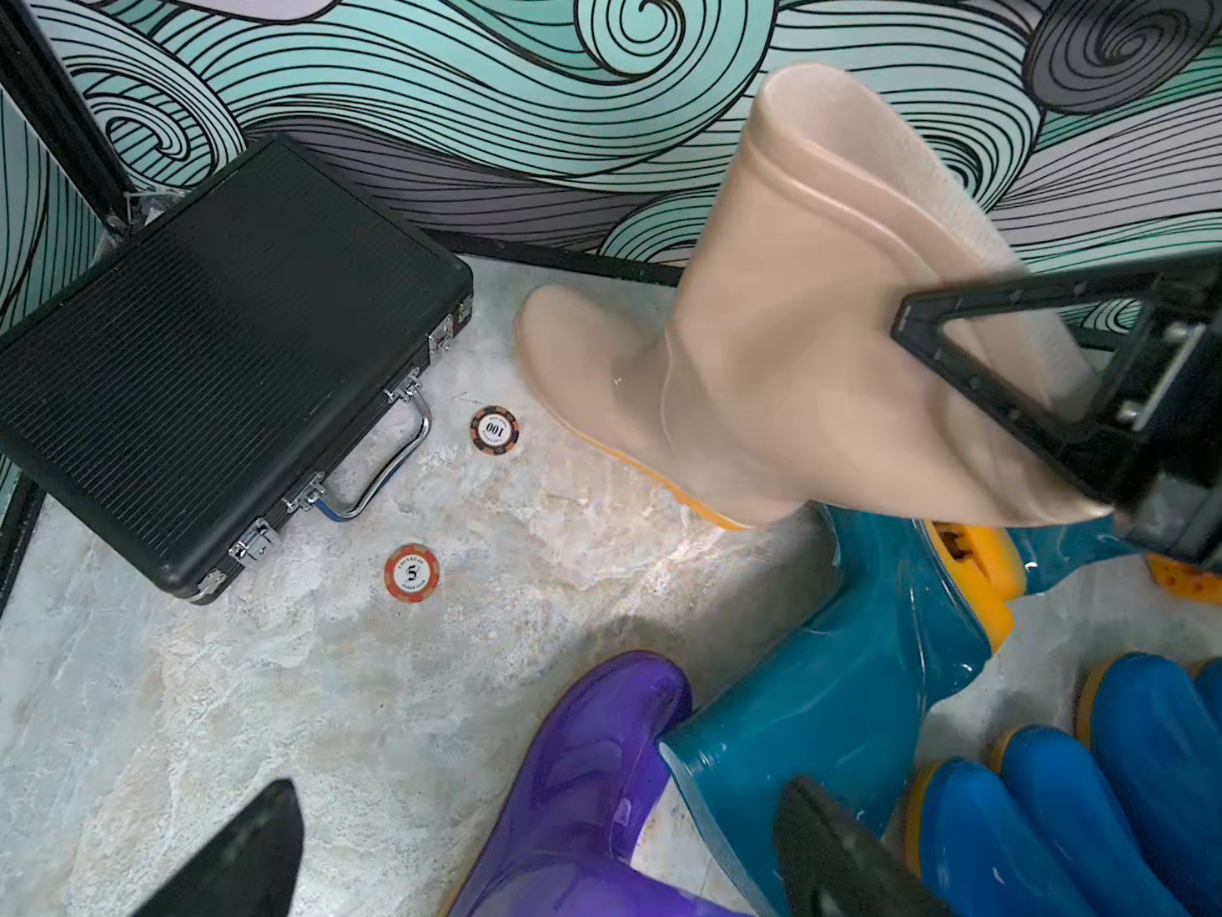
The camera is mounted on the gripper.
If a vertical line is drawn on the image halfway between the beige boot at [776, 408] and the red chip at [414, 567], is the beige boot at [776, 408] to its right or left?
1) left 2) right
2
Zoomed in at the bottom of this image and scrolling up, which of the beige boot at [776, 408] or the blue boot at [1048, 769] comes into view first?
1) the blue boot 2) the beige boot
1
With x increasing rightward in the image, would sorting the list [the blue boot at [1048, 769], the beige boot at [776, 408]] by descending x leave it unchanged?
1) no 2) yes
2
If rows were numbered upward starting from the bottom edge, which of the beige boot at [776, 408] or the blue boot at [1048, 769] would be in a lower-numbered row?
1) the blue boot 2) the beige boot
1
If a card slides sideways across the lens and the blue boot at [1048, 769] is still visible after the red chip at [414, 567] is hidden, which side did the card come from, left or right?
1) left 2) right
1
